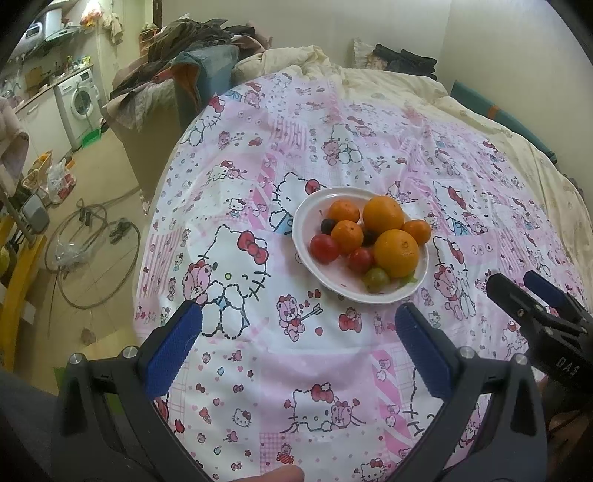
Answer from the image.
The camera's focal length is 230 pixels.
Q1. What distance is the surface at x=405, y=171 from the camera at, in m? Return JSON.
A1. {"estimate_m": 0.427}

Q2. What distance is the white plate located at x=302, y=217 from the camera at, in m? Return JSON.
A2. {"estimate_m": 0.312}

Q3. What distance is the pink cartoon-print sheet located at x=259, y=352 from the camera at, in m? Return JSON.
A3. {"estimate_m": 0.200}

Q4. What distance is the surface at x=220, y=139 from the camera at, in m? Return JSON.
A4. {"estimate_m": 0.407}

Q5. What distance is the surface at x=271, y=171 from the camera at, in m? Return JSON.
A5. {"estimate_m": 0.366}

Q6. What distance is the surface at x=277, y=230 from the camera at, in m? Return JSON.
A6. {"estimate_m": 0.302}

